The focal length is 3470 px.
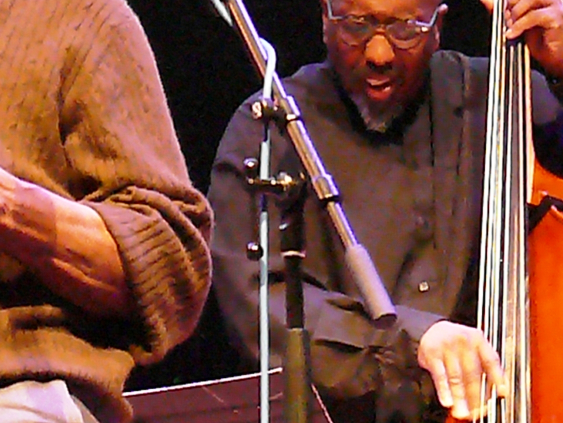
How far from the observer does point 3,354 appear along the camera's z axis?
437 cm

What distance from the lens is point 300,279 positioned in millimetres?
4430

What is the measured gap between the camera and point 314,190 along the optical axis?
4929 millimetres

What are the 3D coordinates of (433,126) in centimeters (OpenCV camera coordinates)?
(32, -18, 735)

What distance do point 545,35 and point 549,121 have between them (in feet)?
1.41

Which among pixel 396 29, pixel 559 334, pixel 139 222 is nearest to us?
pixel 139 222

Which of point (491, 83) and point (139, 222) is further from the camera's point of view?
point (491, 83)

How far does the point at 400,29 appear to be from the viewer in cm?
731

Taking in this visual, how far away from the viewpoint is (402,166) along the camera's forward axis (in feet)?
23.8

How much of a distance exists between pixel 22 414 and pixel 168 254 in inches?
14.8

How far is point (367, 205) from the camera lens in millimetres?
7192

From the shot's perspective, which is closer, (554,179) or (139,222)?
(139,222)

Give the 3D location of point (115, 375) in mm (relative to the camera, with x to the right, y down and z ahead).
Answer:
(-217, 214, 4550)

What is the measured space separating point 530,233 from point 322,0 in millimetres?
1265

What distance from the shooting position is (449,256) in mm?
7010

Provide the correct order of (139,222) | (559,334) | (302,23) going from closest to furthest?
(139,222)
(559,334)
(302,23)

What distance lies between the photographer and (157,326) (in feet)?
15.1

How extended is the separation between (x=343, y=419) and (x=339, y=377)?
182mm

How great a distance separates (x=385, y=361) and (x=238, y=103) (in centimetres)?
259

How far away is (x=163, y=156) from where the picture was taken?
4.74 metres

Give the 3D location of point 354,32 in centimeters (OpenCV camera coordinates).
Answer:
(15, -38, 732)

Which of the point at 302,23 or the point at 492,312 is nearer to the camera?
the point at 492,312

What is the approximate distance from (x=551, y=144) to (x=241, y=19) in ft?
6.91
